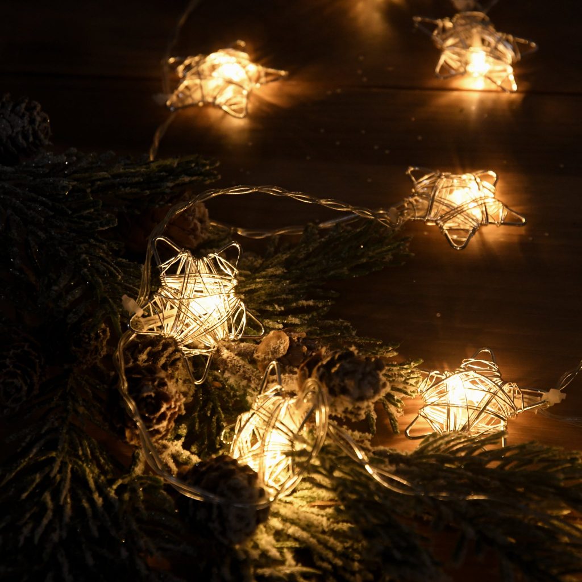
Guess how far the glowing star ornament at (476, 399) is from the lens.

Depth: 43.9 centimeters.

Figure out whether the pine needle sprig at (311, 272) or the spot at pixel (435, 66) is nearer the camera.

That would be the pine needle sprig at (311, 272).

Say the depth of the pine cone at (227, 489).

Estimated at 36.4 centimeters.

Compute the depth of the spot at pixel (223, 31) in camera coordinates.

About 59.4 centimeters.

